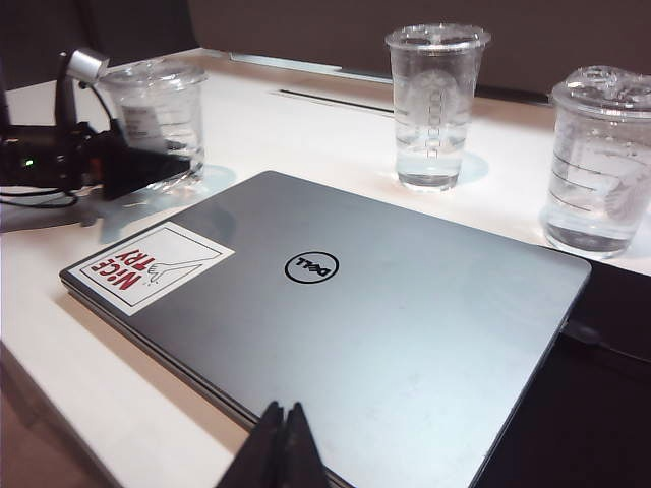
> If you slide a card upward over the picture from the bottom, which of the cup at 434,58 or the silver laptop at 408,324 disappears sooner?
the silver laptop
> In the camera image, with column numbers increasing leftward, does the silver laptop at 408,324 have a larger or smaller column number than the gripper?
smaller
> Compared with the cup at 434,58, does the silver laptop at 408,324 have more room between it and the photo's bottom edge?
no
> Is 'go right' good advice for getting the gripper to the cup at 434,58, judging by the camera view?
yes
